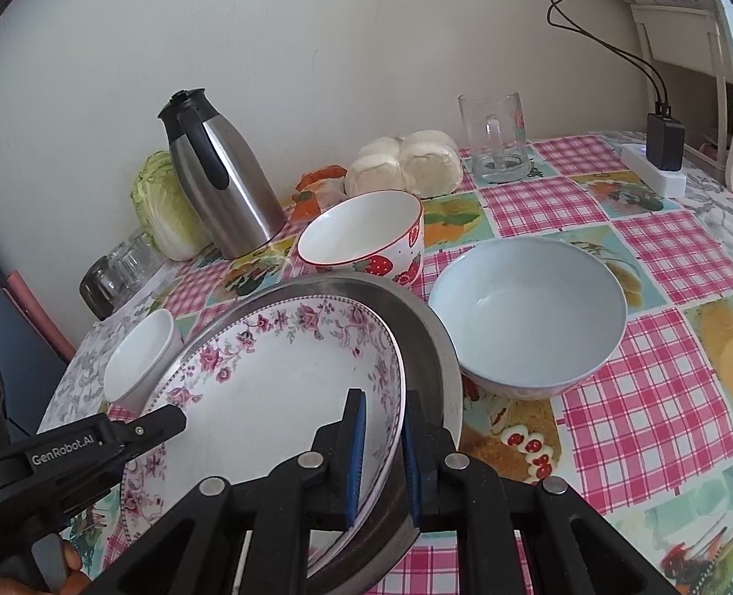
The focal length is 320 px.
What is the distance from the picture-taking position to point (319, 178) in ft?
1.611

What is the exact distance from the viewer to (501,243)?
19.8 centimetres

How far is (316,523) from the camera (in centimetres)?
6.2

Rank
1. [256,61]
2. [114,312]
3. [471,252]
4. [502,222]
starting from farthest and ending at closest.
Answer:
[114,312] > [256,61] > [502,222] > [471,252]

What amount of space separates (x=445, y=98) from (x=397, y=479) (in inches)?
22.52

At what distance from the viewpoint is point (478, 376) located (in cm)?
13.4

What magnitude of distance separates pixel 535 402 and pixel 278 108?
0.593 m

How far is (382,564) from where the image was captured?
0.078 metres

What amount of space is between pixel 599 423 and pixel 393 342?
0.131 metres

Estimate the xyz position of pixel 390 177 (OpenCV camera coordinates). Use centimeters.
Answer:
(2.8, -14.5, 36.9)

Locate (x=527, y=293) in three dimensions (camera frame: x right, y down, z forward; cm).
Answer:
(10.3, -0.4, 18.8)

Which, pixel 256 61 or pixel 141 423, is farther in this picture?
pixel 256 61

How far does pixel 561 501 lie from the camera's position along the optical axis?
5.3cm

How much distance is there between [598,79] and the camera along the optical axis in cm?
38.2

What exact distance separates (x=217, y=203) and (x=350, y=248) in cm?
24.7

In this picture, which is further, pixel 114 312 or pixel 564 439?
pixel 114 312

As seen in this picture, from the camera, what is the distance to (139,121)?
0.499 meters

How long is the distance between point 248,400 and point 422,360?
11.5cm

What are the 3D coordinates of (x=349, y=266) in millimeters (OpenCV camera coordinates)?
(-12, -22, 228)

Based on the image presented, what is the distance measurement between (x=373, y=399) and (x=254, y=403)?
82 millimetres

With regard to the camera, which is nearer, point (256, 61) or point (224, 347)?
point (224, 347)

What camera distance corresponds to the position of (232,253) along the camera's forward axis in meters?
0.467

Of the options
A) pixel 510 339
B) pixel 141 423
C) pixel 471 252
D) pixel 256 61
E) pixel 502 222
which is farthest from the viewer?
pixel 256 61
